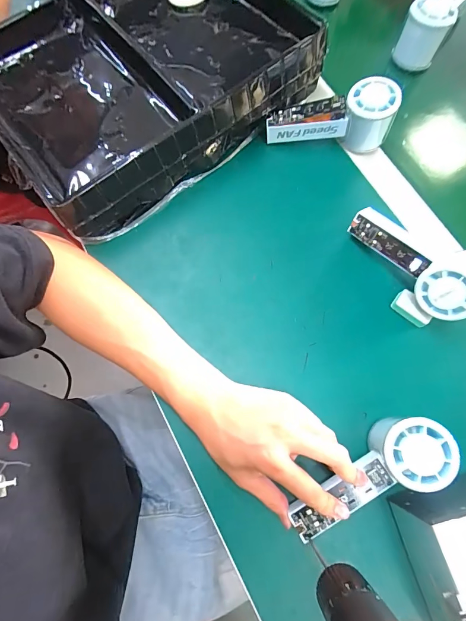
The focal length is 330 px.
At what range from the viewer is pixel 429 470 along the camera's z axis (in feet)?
0.872

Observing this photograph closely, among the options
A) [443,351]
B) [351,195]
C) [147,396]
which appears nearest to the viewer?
[443,351]

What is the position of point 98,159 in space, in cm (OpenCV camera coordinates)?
(-15.3, -17.1, 38.1)

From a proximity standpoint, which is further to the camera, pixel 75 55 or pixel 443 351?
pixel 75 55

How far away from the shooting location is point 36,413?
305 millimetres

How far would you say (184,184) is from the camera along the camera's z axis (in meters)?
0.416

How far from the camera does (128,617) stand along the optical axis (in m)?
0.409

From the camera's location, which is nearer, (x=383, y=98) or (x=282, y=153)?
(x=383, y=98)

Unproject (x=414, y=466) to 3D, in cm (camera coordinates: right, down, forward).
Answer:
(14.9, 12.9, 26.8)

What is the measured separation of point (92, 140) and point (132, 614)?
1.961 ft

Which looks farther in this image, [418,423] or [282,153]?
[282,153]

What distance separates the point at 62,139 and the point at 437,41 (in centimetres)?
50.5

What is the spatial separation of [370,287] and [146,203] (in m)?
0.283

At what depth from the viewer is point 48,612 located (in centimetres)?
24.7

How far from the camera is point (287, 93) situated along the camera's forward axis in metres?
0.430

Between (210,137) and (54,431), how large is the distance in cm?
35.8

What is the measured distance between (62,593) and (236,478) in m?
0.171

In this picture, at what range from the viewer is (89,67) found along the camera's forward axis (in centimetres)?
44.4

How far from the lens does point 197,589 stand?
1.461 ft

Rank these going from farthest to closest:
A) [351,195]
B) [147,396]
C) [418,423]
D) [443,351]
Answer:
[147,396] > [351,195] > [443,351] > [418,423]

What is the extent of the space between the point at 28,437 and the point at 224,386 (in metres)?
0.184

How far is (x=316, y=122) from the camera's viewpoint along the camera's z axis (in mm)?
411

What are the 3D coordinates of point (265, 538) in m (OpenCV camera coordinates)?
(0.032, 0.226, 0.318)
